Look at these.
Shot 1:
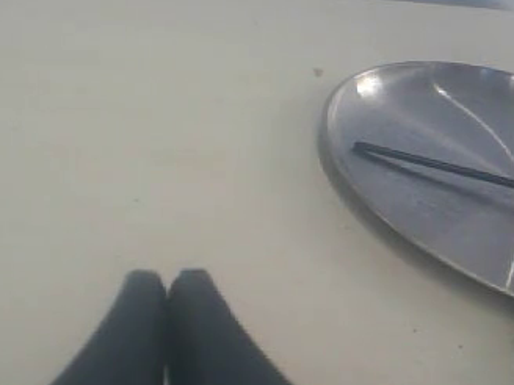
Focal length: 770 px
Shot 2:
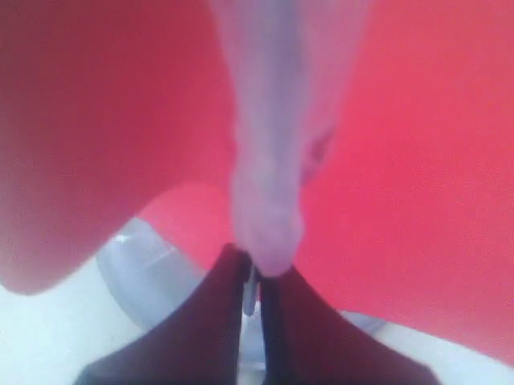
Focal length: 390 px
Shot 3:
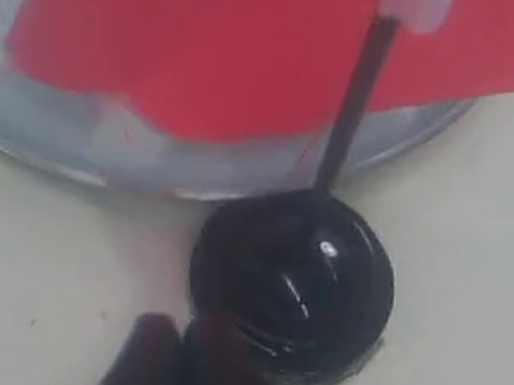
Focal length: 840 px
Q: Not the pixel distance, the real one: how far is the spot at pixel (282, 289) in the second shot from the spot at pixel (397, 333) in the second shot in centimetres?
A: They're about 19.6 cm apart.
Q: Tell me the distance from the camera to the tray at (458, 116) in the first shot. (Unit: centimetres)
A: Looks like 58.1 cm.
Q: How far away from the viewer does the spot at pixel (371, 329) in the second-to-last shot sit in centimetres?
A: Around 25.2 cm.
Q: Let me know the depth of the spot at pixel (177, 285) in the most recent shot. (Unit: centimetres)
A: Depth: 27.9 cm.
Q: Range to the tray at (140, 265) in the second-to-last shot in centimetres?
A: It's roughly 29.7 cm from the lens.
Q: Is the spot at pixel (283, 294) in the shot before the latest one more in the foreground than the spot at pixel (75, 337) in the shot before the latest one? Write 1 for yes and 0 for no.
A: 1
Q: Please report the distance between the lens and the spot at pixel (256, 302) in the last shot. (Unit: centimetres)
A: 26.0 cm or so.
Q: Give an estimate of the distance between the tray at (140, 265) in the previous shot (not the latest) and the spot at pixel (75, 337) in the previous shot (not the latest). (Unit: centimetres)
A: roughly 6.2 cm
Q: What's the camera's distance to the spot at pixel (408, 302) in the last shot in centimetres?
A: I'd say 28.4 cm.
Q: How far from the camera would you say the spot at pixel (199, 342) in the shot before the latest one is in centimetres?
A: Depth: 6.4 cm.
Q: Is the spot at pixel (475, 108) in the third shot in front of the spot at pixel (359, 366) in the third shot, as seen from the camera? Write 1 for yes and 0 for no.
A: 0
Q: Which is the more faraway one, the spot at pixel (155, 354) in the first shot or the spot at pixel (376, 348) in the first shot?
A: The spot at pixel (376, 348) in the first shot is the farther one.
